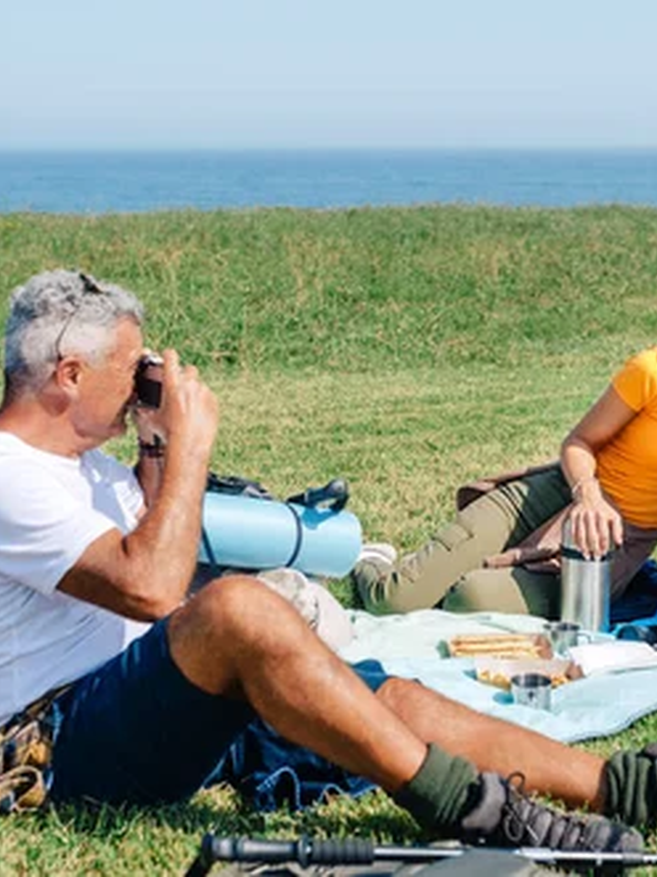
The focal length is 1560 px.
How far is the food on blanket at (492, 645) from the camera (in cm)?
602.3
